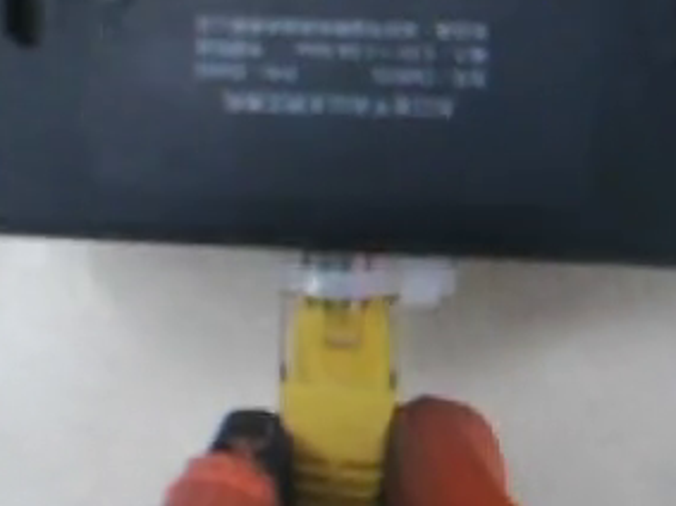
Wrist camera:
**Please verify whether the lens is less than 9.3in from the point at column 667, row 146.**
Yes

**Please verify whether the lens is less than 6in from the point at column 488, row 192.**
Yes

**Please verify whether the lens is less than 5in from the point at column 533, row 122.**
Yes

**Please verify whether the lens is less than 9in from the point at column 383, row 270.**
Yes

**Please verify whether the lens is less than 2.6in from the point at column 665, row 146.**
No

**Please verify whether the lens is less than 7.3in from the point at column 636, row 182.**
Yes

